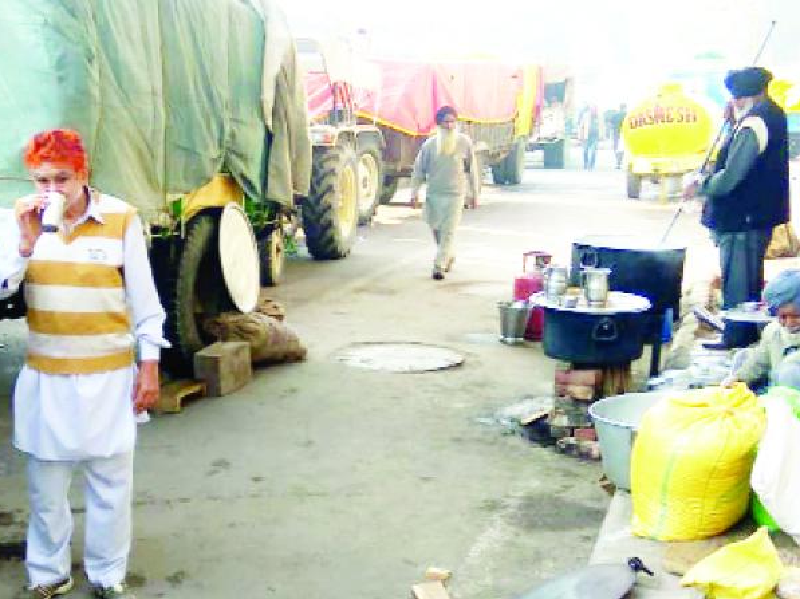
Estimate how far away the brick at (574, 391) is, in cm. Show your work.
Opposite edges: (554, 390), (594, 394)
Physical size ≈ 22.6 cm
Size in the image = √((594 - 554)² + (394 - 390)²) = 40 px
Focal length ≈ 1070 px
Distance from the camera = focal length × physical size / size in the image = 1070 × 22.6 / 40 = 604.5 cm
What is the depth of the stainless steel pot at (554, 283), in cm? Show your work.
Opposite edges: (557, 265), (554, 301)
Physical size ≈ 21.1 cm
Size in the image = √((557 - 554)² + (301 - 265)²) = 36 px
Distance from the camera = focal length × physical size / size in the image = 1070 × 21.1 / 36 = 627.1 cm
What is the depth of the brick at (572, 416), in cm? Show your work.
Opposite edges: (549, 421), (590, 418)
Physical size ≈ 23.4 cm
Size in the image = √((590 - 549)² + (421 - 418)²) = 41 px
Distance from the camera = focal length × physical size / size in the image = 1070 × 23.4 / 41 = 610.7 cm
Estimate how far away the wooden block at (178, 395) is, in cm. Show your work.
Opposite edges: (151, 411), (205, 385)
Physical size ≈ 37.7 cm
Size in the image = √((205 - 151)² + (411 - 385)²) = 60 px
Distance from the camera = focal length × physical size / size in the image = 1070 × 37.7 / 60 = 672.3 cm
